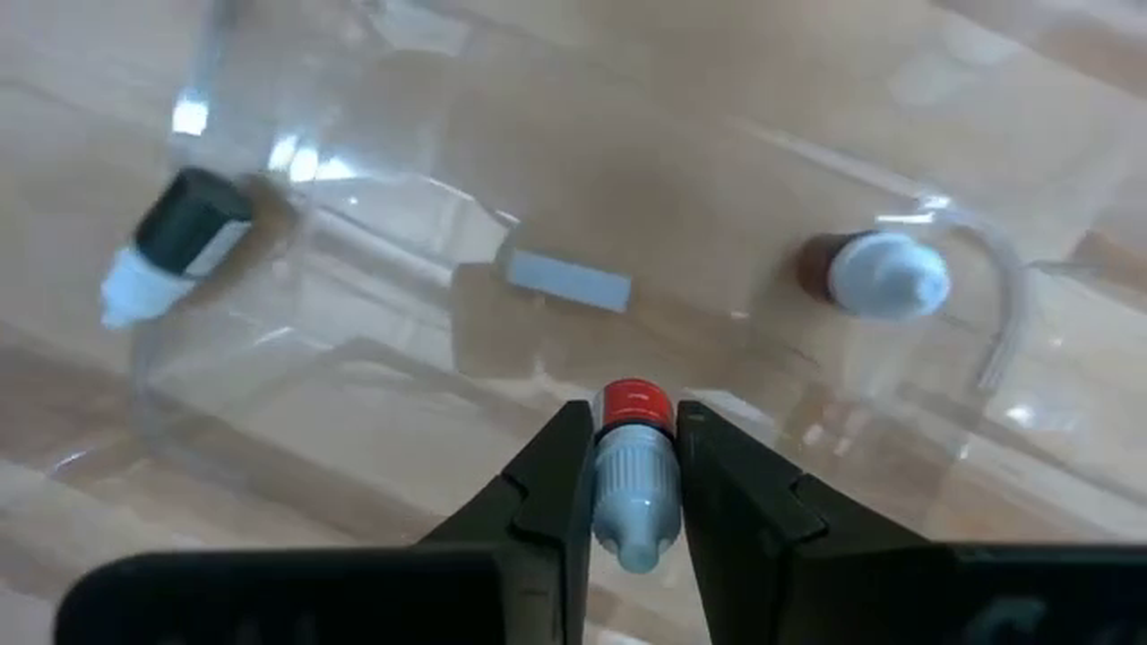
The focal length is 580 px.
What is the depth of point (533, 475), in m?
0.074
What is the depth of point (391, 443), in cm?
17.1
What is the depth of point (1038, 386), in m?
0.153
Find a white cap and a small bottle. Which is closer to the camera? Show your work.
White cap: at (889, 283), depth ≈ 11.0 cm
Small bottle: at (192, 226), depth ≈ 14.4 cm
Depths: 11.0 < 14.4
Closer: white cap
